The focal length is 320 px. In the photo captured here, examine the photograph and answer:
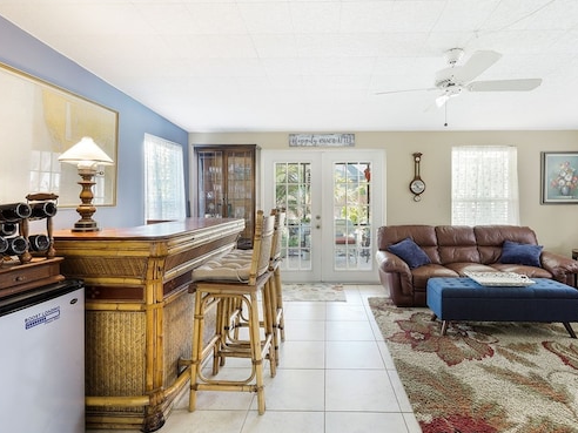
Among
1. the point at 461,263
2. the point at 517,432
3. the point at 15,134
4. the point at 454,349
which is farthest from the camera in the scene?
the point at 461,263

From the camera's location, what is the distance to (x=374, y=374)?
2344 millimetres

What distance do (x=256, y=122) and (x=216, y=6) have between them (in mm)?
2635

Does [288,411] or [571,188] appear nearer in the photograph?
[288,411]

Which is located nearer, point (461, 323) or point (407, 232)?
point (461, 323)

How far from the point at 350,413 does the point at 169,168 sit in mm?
3691

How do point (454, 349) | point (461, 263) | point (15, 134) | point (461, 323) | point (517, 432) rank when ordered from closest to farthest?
point (517, 432) < point (15, 134) < point (454, 349) < point (461, 323) < point (461, 263)

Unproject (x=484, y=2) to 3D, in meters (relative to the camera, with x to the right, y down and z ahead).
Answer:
(1.11, -1.21, 1.64)

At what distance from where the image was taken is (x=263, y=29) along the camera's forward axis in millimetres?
2054

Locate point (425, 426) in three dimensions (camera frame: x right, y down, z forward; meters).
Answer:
(0.79, 1.20, 1.79)

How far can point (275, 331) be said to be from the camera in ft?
8.32

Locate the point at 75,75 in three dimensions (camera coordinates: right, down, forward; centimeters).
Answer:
(-168, -113, 268)

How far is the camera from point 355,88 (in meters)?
3.03

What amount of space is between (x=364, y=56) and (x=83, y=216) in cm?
219

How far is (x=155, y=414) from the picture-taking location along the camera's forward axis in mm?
1907

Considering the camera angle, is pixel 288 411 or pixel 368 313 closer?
pixel 288 411

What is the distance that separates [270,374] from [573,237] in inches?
199

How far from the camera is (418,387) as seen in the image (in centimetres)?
214

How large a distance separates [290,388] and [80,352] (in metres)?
1.27

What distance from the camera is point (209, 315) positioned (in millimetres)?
2742

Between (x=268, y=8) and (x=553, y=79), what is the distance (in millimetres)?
2664

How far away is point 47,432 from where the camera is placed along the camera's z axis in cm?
155

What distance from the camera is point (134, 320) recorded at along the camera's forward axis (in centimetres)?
185
